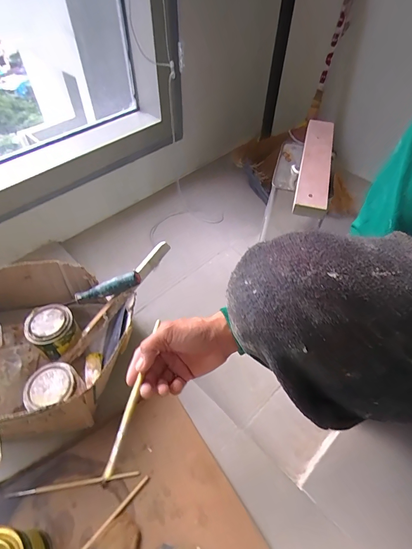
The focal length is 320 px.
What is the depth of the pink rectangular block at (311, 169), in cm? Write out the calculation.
Edge pixels: (324, 121), (308, 216)
True span across the line of sight: about 16.9 cm
Span in the image = sqrt((324 - 308)^2 + (216 - 121)^2) = 96 px
Distance from the camera = focal length * true span / span in the image = 320 * 16.9 / 96 = 56.3 cm
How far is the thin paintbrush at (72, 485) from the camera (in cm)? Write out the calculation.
Edge pixels: (5, 496), (140, 474)
True span across the line of sight: about 18.7 cm
Span in the image = sqrt((140 - 5)^2 + (496 - 474)^2) = 137 px
Distance from the camera = focal length * true span / span in the image = 320 * 18.7 / 137 = 43.7 cm
